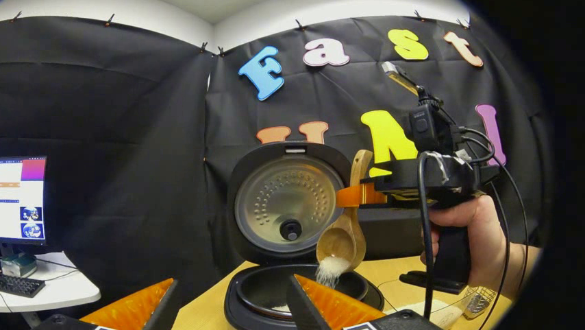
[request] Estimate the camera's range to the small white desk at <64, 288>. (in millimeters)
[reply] 203 millimeters.
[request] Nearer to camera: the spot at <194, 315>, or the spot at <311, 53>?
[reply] The spot at <194, 315>.
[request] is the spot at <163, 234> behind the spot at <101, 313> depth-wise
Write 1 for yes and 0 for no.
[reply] 1
